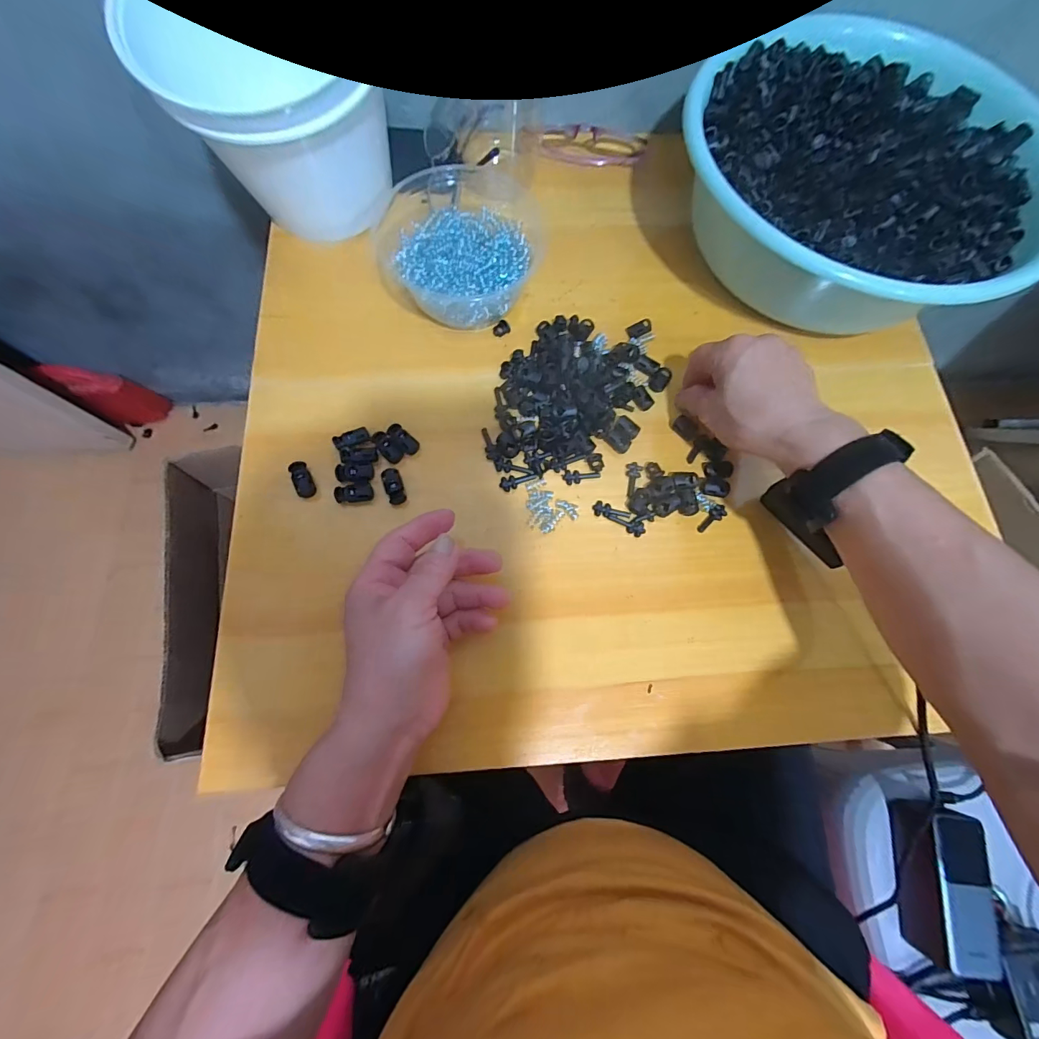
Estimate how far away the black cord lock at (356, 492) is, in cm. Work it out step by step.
Edge pixels: (334, 495), (374, 493)
Physical size ≈ 3.1 cm
Size in pixels = √((374 - 334)² + (495 - 493)²) = 40 px
Focal length ≈ 440 px
Distance = focal length · physical size / size in pixels = 440 · 3.1 / 40 = 34.1 cm
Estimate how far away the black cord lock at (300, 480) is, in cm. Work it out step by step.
Edge pixels: (294, 461), (309, 499)
Physical size ≈ 3.1 cm
Size in pixels = √((309 - 294)² + (499 - 461)²) = 41 px
Distance = focal length · physical size / size in pixels = 440 · 3.1 / 41 = 33.3 cm
